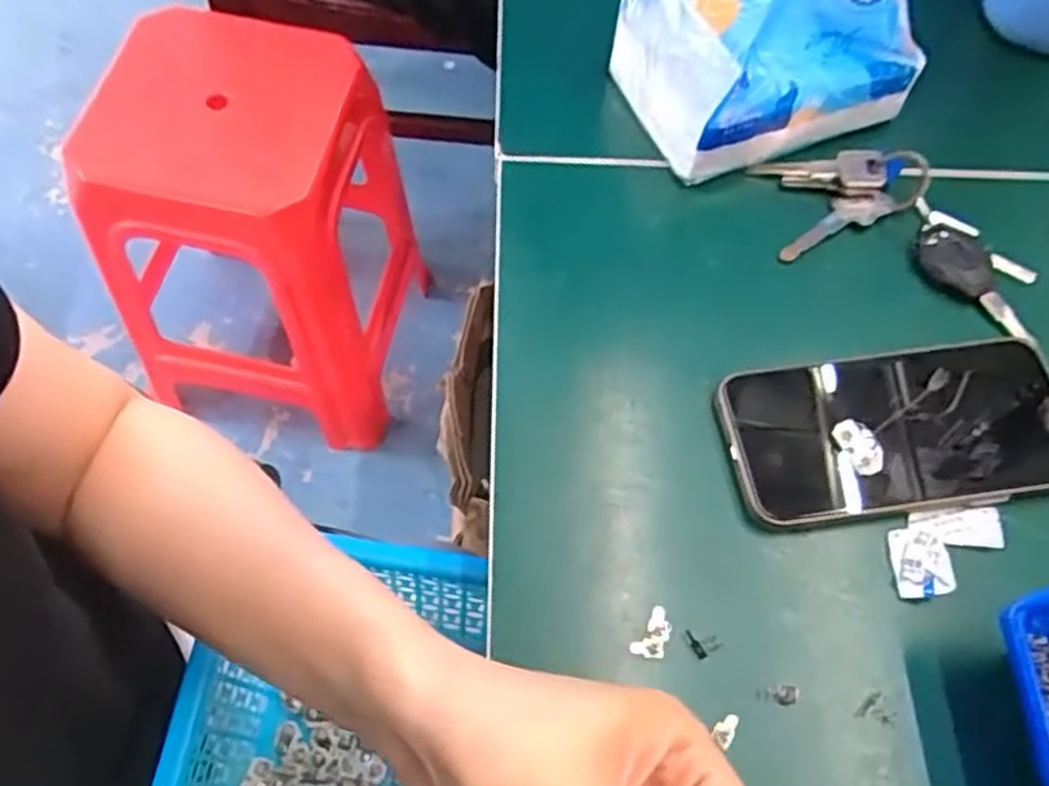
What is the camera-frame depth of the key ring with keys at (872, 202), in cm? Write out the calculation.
Opposite edges: (750, 170), (1031, 344)
Physical size across the view ≈ 17.4 cm
Size in pixels = √((1031 - 750)² + (344 - 170)²) = 331 px
Focal length ≈ 780 px
Distance from the camera = focal length × physical size / size in pixels = 780 × 17.4 / 331 = 41.0 cm
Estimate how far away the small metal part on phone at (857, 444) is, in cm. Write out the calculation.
Opposite edges: (842, 420), (876, 475)
Physical size across the view ≈ 3.0 cm
Size in pixels = √((876 - 842)² + (475 - 420)²) = 65 px
Distance from the camera = focal length × physical size / size in pixels = 780 × 3.0 / 65 = 36.0 cm
